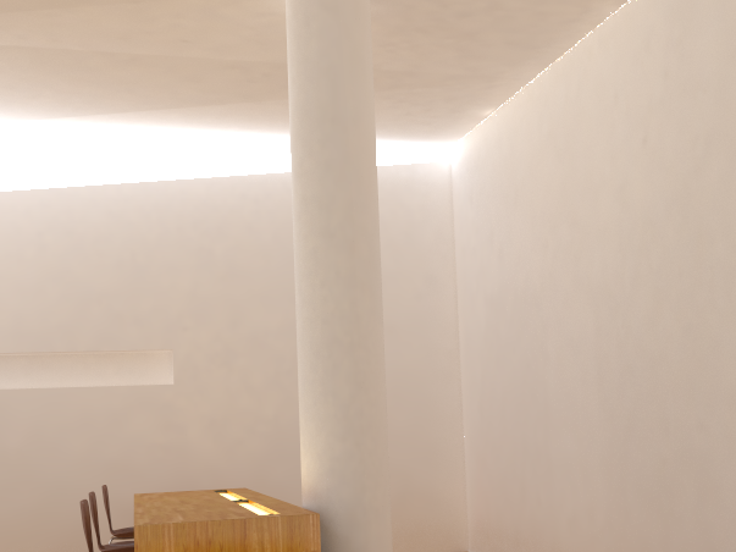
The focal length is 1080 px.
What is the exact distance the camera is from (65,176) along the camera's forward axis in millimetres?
8291

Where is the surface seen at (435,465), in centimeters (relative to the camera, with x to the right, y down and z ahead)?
(53, 149, 841)

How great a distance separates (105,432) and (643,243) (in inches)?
171

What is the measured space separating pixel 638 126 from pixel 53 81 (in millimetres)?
3675

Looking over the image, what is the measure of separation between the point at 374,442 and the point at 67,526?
11.8 ft

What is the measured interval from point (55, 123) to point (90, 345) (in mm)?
1594

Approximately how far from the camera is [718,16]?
477 cm

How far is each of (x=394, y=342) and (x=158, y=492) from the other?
218 centimetres

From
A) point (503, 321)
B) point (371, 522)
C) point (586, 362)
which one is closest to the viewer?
point (371, 522)

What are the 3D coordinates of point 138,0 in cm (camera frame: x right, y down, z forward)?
(-117, -140, 570)

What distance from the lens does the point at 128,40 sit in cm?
630

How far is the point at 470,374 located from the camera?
27.3 ft

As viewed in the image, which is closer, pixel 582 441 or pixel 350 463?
pixel 350 463

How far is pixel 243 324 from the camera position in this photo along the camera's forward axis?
8274 millimetres

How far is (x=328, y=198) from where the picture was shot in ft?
17.1

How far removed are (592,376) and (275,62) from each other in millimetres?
2680

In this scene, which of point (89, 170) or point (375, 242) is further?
point (89, 170)

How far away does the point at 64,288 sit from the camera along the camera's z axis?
26.4ft

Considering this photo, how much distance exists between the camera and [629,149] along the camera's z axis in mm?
5636

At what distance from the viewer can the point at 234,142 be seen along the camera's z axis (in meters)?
8.49

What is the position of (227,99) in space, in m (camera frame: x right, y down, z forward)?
(-0.93, -1.17, 7.33)

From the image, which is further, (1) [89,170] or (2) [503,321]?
(1) [89,170]

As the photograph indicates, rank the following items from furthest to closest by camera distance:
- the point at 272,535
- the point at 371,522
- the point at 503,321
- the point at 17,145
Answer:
1. the point at 17,145
2. the point at 503,321
3. the point at 371,522
4. the point at 272,535
